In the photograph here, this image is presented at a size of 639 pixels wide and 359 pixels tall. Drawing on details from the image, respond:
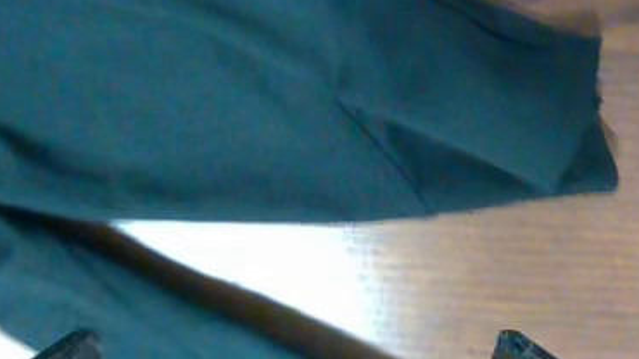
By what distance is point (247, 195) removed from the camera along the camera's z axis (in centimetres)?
24.2

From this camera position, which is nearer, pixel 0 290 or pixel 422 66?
pixel 422 66

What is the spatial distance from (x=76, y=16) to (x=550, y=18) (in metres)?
0.197

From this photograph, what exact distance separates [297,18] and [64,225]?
0.140 meters

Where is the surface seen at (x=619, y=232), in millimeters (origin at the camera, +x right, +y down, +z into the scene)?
(125, 22, 238)

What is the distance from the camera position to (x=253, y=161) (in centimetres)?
24.0

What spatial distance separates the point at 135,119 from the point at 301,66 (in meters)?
0.076

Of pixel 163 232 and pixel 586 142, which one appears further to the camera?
pixel 163 232

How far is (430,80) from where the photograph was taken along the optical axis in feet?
0.725

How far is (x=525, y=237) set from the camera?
241mm

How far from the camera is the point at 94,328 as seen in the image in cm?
24.5

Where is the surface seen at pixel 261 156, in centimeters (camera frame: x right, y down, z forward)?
(-2.5, -1.0, 23.9)

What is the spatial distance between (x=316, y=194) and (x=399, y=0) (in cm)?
8.5

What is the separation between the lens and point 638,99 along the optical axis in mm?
229

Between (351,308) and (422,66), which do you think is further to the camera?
(351,308)

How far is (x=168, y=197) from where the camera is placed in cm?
24.3

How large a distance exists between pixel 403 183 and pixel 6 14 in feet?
0.609

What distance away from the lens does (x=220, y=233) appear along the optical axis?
9.80 inches

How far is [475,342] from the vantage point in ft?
0.819

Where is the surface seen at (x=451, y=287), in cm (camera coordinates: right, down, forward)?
(5.7, 4.7, 24.6)

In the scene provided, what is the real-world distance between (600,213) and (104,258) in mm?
213
